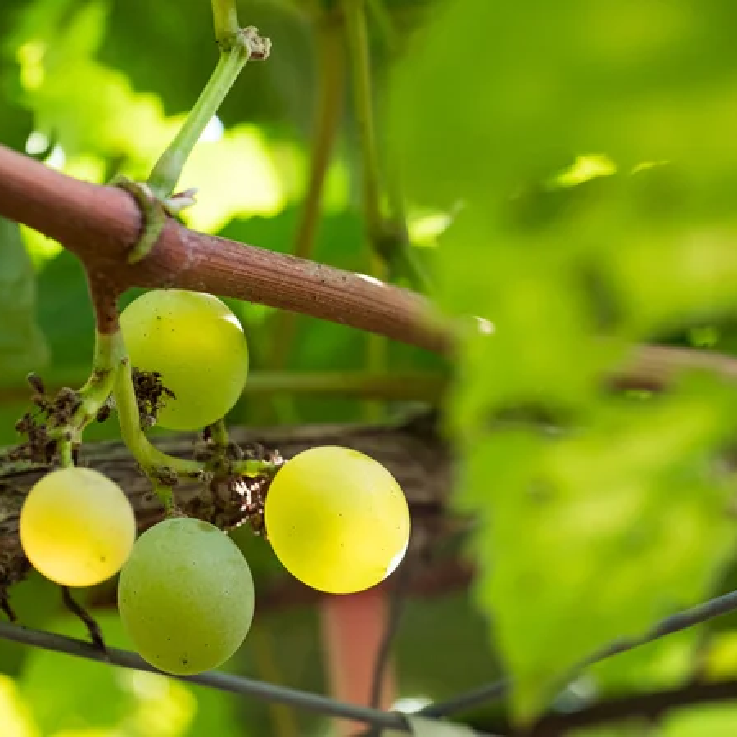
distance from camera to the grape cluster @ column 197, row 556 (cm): 18.7
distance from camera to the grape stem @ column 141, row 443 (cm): 19.0
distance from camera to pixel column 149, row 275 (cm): 16.9
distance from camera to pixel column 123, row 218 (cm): 16.6
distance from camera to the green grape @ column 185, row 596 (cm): 18.6
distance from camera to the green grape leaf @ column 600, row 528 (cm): 14.3
